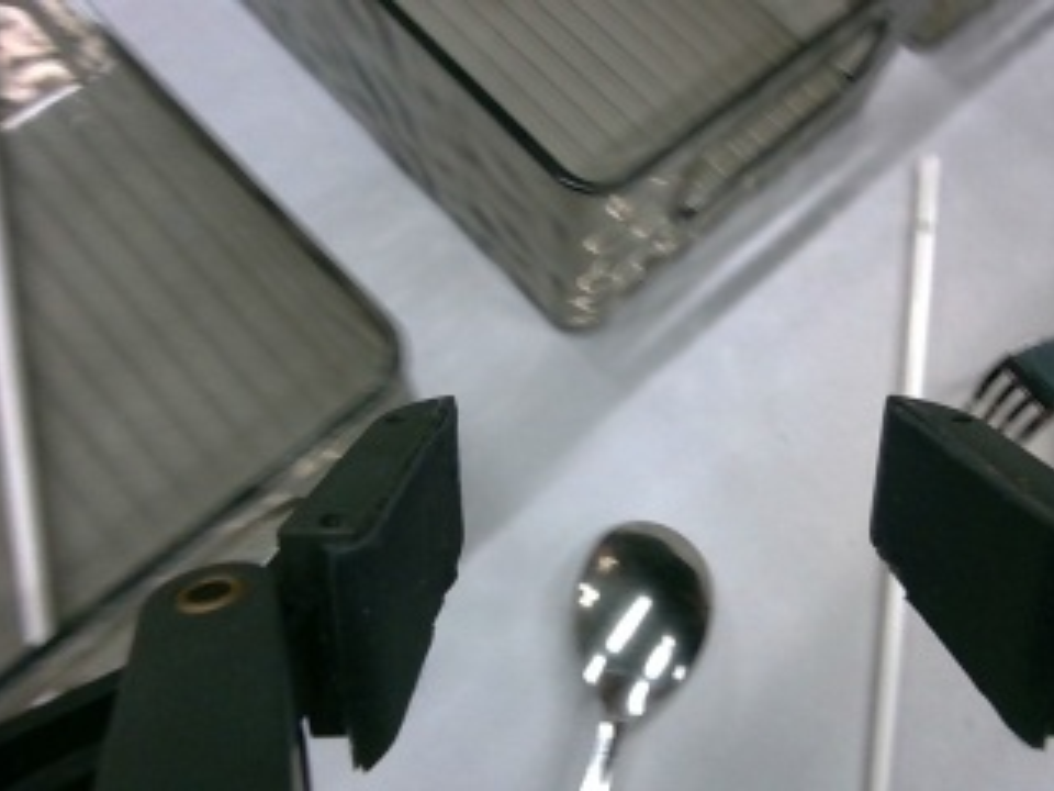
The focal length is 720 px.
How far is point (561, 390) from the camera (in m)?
0.215
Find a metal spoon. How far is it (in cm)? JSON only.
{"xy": [643, 585], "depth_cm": 19.2}
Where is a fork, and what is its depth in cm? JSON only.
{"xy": [1032, 383], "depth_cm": 22.8}
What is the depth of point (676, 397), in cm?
21.8
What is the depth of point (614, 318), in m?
0.225
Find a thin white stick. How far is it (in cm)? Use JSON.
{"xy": [930, 169], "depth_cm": 25.5}
